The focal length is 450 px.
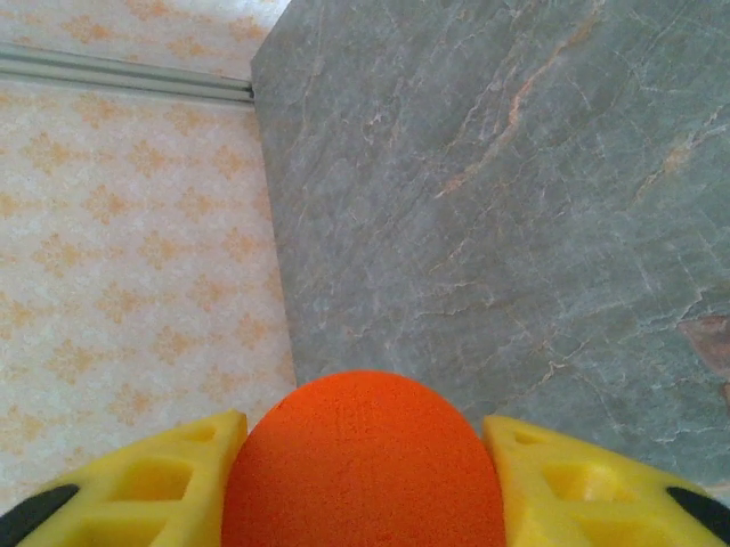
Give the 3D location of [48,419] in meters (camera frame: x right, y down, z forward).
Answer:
(-0.411, 0.192, 0.565)

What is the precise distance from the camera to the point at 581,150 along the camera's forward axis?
0.281 meters

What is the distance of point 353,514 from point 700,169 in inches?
9.99

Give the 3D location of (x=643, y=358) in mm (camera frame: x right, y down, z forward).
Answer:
(162, 52, 261)

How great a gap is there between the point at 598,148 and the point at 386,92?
226 mm

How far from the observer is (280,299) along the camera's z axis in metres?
0.764

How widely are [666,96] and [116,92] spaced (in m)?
0.709

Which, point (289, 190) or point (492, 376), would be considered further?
point (289, 190)

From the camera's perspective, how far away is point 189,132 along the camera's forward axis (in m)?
0.719

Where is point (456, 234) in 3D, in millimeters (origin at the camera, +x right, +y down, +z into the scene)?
(73, -30, 375)

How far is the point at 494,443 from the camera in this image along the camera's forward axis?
77 mm

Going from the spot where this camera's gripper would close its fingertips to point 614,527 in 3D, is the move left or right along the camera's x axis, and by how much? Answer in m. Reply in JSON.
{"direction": "right", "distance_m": 0.031}

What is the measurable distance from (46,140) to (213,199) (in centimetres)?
23.3

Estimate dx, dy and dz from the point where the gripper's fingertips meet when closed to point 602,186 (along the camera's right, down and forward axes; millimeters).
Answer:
(142, -86, 178)

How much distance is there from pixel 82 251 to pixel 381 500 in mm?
677

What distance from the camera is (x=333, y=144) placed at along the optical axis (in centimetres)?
52.1

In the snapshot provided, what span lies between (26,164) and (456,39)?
58.0 cm

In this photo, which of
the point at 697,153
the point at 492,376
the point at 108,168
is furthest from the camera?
the point at 108,168

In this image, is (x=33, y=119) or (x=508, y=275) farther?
(x=33, y=119)

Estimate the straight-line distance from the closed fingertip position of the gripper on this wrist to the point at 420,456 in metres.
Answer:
0.021

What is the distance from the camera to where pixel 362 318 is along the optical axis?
506 mm

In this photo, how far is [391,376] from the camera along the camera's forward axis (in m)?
0.083

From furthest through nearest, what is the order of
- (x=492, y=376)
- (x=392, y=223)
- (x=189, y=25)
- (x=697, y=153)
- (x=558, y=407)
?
(x=189, y=25) → (x=392, y=223) → (x=492, y=376) → (x=558, y=407) → (x=697, y=153)

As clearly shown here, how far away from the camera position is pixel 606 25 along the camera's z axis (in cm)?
26.0

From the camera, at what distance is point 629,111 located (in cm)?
25.5

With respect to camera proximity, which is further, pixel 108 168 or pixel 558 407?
pixel 108 168

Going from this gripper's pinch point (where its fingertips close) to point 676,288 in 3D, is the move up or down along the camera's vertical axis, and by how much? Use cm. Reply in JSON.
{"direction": "up", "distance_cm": 2.5}
